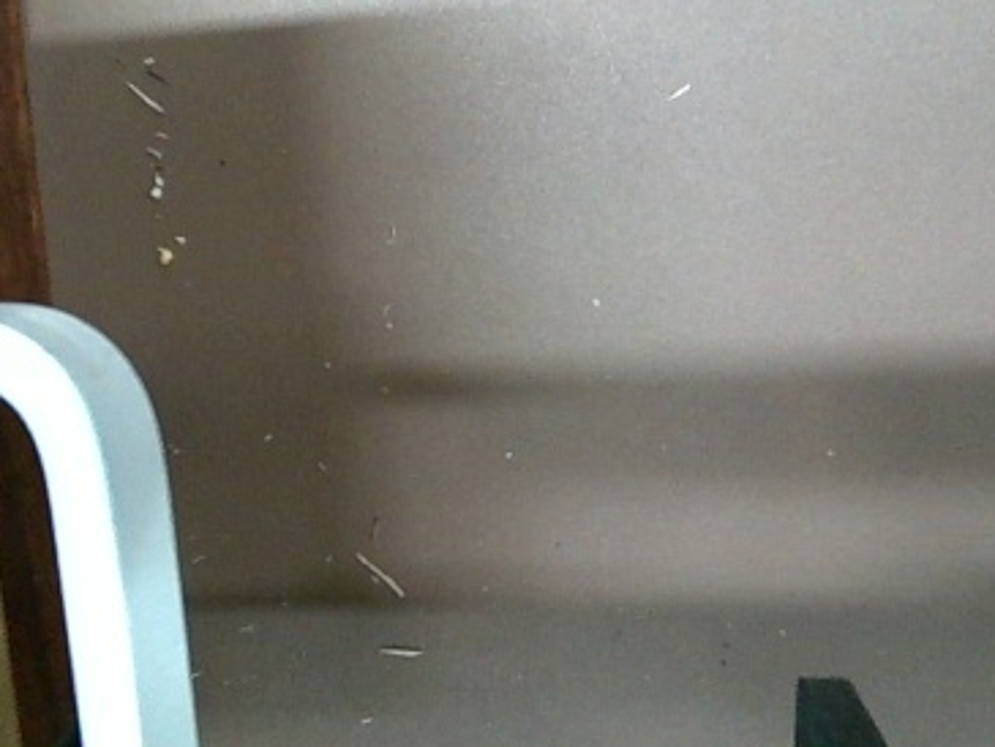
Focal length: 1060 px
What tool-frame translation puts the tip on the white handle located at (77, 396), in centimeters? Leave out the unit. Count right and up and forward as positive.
[-4.1, 5.8, -4.6]

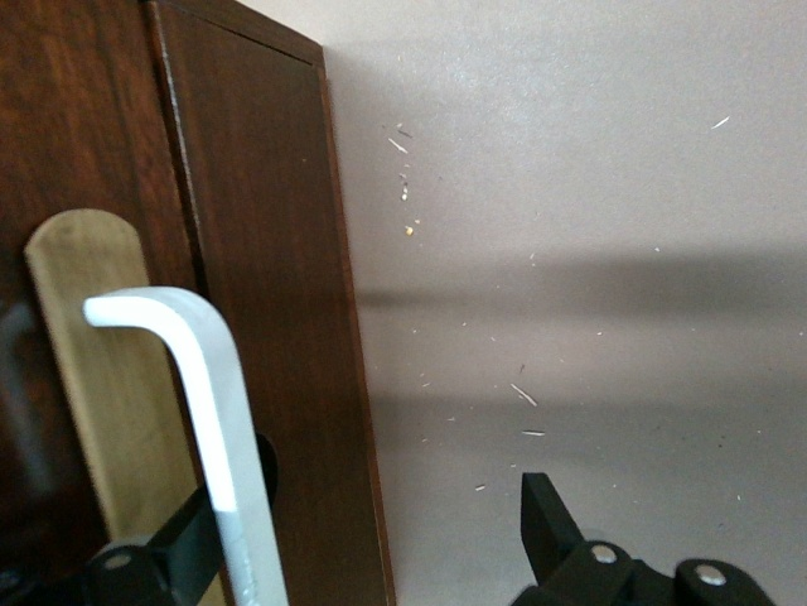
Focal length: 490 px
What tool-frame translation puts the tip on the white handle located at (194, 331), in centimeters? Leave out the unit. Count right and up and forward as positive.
[-3.8, 6.2, -4.8]

